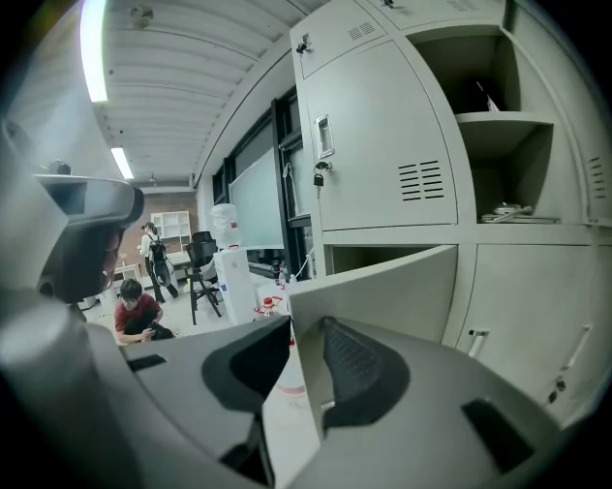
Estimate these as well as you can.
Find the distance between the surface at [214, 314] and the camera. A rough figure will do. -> 1.7 m.
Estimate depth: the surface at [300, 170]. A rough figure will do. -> 1.4 m.
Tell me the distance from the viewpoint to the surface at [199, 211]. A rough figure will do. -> 3.4 m.
